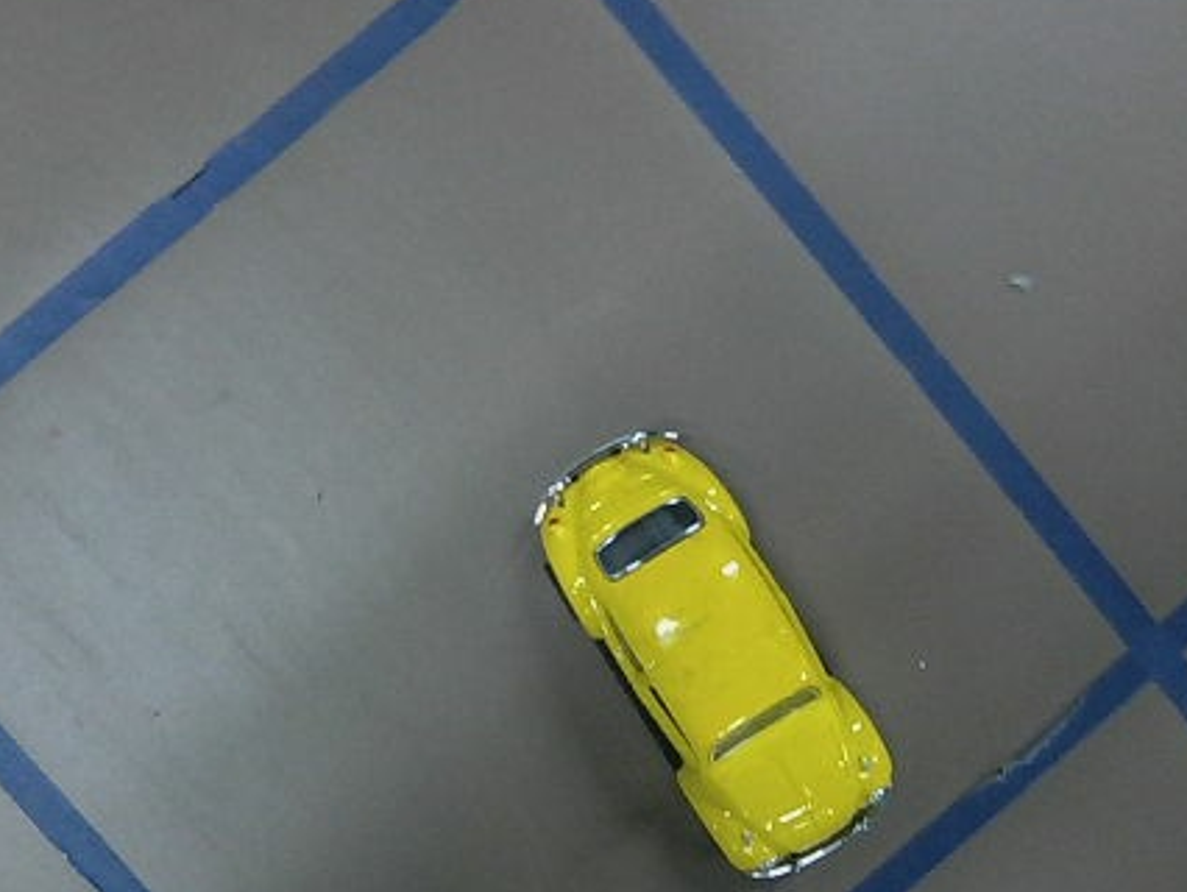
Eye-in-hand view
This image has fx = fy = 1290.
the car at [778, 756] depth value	301 millimeters
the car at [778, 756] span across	43 millimeters
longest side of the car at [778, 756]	110 millimeters
